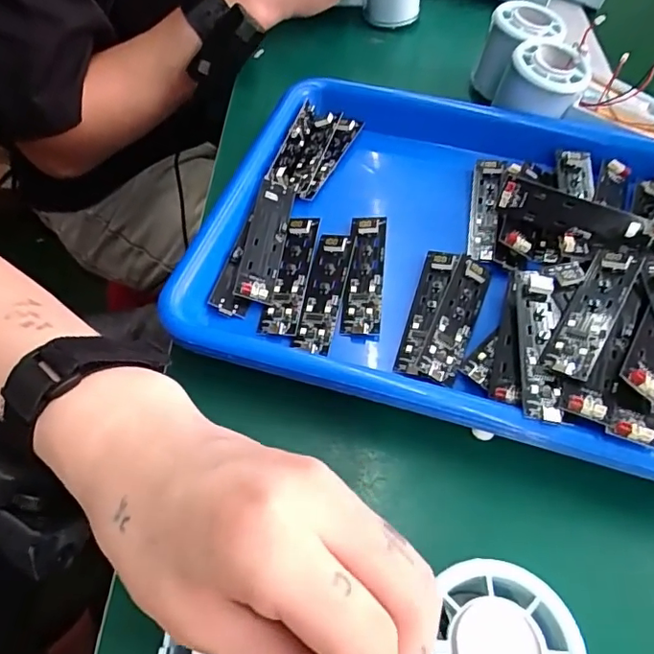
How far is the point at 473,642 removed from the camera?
0.18 m

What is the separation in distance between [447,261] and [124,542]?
0.784ft

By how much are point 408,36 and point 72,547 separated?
0.53 metres

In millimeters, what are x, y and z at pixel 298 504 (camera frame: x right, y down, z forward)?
(-8, 51, 154)

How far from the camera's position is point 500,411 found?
253 millimetres

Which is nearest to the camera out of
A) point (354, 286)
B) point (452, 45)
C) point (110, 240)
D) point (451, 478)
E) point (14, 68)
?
point (451, 478)

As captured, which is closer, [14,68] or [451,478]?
[451,478]

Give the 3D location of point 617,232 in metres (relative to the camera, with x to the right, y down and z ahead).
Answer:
(0.176, -0.057, 0.325)

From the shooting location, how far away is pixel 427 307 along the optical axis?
0.32 metres

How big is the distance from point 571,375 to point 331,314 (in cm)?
13.1

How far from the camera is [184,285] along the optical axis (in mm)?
302

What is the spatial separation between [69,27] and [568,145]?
1.265ft

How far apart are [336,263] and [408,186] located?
123 mm

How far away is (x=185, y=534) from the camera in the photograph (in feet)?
0.51

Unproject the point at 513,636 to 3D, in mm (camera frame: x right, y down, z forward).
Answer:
(64, 106, 183)

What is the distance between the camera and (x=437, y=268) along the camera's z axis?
1.085 feet

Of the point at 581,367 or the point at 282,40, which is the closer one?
the point at 581,367

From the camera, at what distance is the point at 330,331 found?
0.30 m

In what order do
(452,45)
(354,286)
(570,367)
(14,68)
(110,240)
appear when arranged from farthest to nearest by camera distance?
1. (110,240)
2. (452,45)
3. (14,68)
4. (354,286)
5. (570,367)

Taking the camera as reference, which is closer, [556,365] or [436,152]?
[556,365]

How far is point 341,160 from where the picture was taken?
39.2 centimetres

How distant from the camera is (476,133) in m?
0.40
